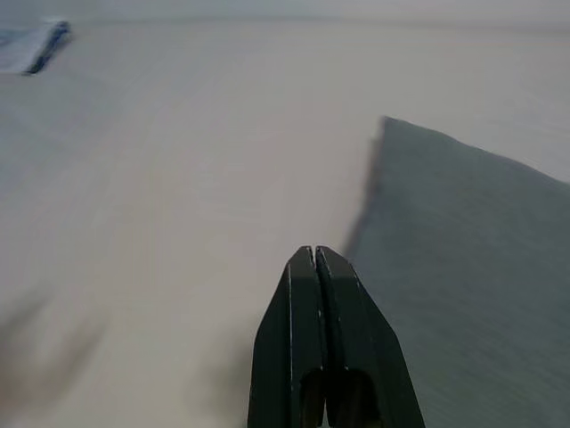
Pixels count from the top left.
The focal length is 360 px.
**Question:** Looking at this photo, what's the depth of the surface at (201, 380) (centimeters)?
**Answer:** Roughly 31.1cm from the viewpoint.

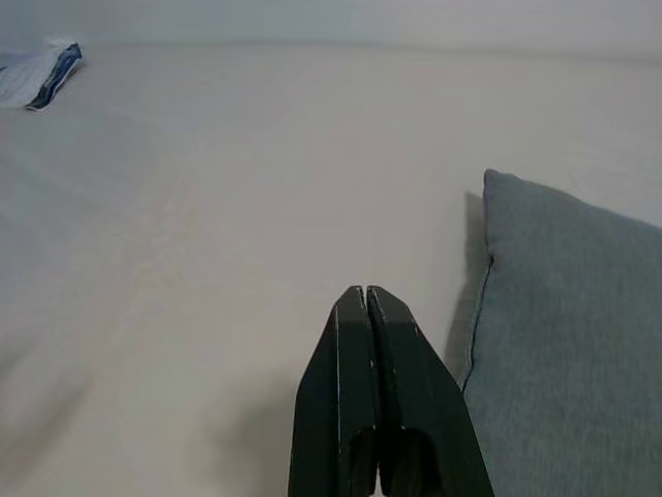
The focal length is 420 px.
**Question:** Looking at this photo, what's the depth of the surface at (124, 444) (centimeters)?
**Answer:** Roughly 31.3cm from the viewpoint.

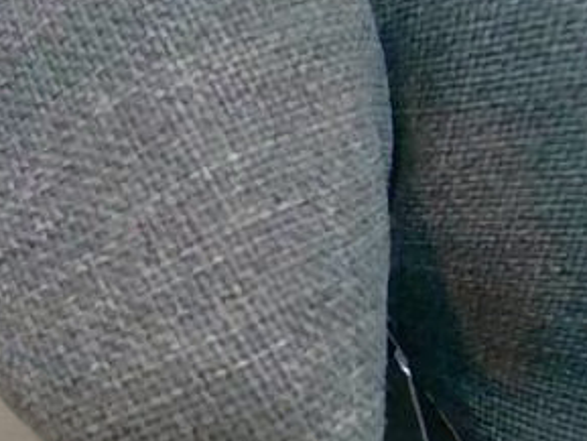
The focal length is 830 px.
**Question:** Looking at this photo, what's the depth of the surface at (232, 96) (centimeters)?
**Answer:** Roughly 6.1cm from the viewpoint.

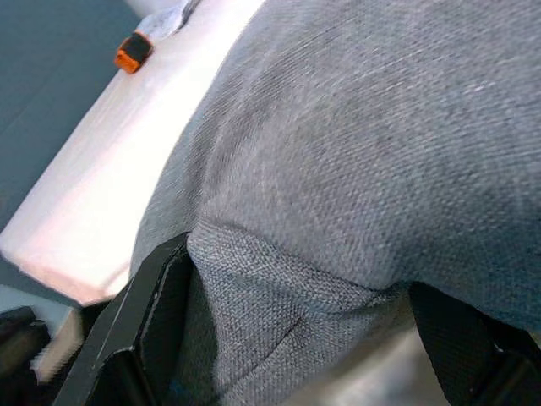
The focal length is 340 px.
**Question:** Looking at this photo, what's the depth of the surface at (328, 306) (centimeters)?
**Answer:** Roughly 7.2cm from the viewpoint.

